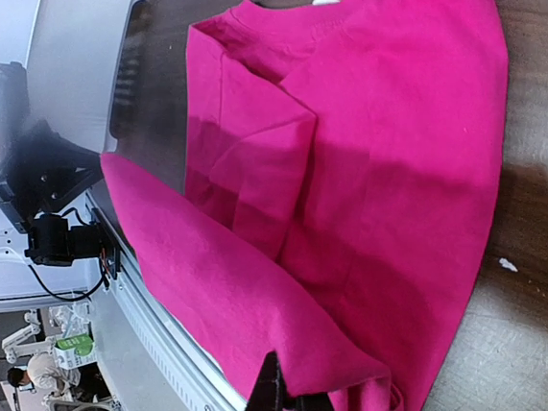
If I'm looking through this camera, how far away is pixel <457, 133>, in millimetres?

125 millimetres or so.

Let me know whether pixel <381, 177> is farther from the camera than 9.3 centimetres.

Yes.

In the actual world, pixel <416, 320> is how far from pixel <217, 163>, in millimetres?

They're about 170 millimetres apart.

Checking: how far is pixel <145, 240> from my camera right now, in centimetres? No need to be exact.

Approximately 17 centimetres.

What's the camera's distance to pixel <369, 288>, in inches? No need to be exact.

Approximately 6 inches.

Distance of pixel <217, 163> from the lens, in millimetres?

It's roughly 237 millimetres from the lens.

